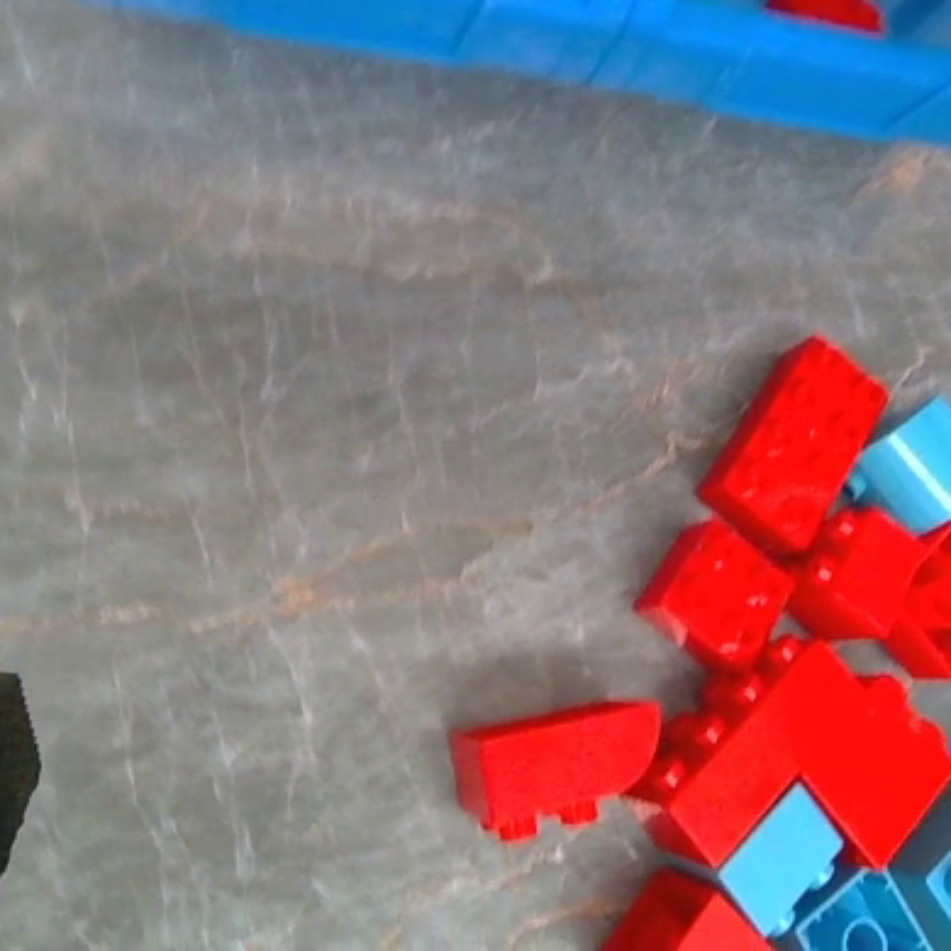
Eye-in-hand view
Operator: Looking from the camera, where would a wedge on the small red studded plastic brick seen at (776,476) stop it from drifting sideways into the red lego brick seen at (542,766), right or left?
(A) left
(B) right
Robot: A
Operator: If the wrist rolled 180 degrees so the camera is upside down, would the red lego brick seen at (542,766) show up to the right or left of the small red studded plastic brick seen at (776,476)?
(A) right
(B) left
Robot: A
